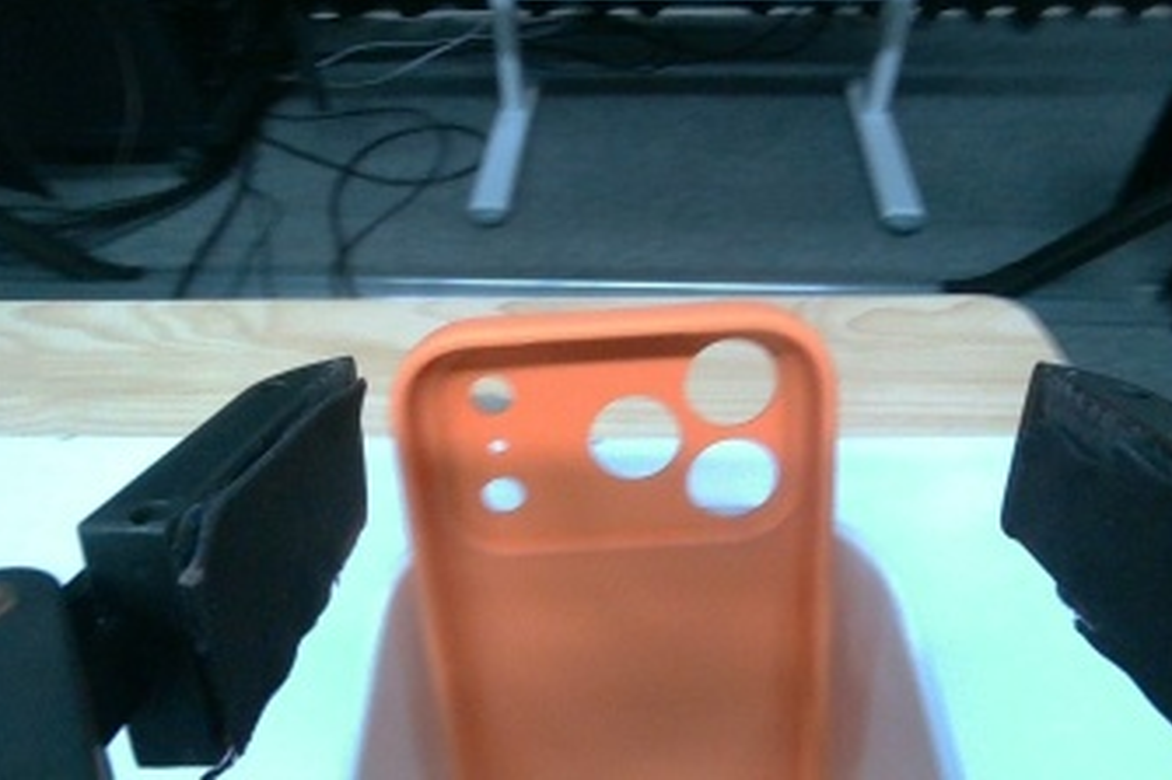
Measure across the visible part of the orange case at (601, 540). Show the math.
Actual span ≈ 7.8 cm
Edge pixels: (414, 540), (830, 540)
Span in the image = 830 - 414 = 416 px
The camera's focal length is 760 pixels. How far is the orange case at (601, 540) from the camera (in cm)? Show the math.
Distance = focal length × actual span / span in the image = 760 × 7.8 / 416 = 14.2 cm
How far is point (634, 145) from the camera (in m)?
1.535
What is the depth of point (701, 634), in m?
0.152
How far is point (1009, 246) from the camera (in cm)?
131.4
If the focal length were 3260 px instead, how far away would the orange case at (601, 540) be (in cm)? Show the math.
Distance = focal length × actual span / span in the image = 3260 × 7.8 / 416 = 61.1 cm
